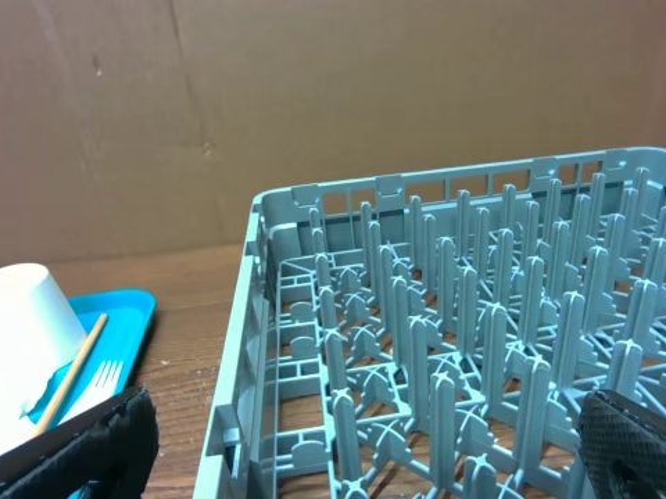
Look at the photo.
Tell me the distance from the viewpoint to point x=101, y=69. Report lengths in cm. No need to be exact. The camera is 54 centimetres from point x=101, y=69.
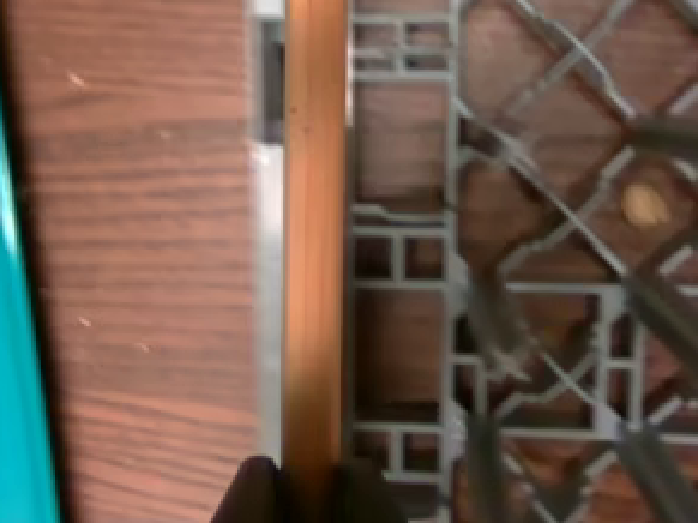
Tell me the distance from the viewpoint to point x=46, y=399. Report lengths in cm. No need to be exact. The camera is 31 centimetres from point x=46, y=399.
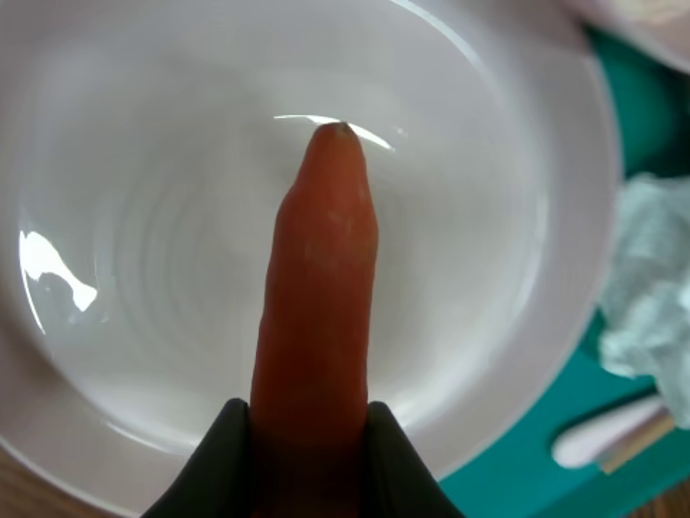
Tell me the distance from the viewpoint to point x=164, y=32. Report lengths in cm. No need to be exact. The camera is 11 centimetres from point x=164, y=32.
